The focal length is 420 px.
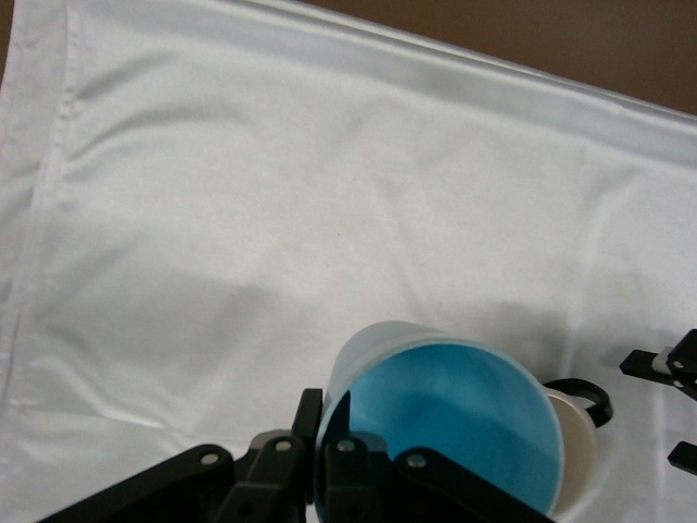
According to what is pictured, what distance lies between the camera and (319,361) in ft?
1.18

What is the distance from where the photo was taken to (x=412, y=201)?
357 millimetres

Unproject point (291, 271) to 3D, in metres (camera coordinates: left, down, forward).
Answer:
(0.051, 0.005, 0.354)

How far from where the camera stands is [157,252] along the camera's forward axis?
34.6 centimetres

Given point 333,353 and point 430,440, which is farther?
point 333,353

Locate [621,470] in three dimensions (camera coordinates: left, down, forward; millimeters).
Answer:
(-245, 185, 380)

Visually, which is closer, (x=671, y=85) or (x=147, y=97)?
(x=147, y=97)

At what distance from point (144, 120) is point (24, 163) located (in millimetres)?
101

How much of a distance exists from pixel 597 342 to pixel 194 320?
35.2 cm

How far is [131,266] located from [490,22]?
0.36 meters

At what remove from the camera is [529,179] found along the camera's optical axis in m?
0.36

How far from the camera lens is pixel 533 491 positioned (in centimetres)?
14.0

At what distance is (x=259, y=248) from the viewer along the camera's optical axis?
1.152ft

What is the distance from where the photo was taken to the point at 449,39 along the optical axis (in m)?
0.35

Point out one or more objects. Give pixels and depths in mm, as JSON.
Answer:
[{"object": "mug", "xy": [581, 440], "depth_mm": 285}]

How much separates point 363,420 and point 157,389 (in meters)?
0.23

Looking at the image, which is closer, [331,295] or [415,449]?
[415,449]

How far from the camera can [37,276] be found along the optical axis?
1.114 feet
